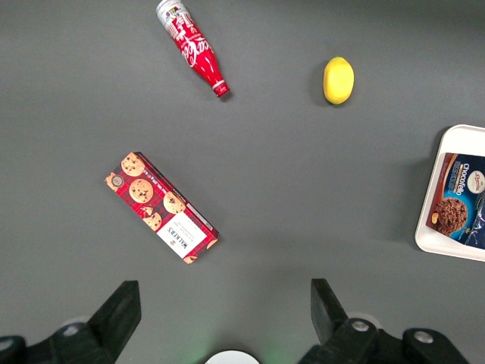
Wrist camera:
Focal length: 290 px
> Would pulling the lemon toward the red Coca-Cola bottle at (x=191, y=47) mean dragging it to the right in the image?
No
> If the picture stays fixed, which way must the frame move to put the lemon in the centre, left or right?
Right
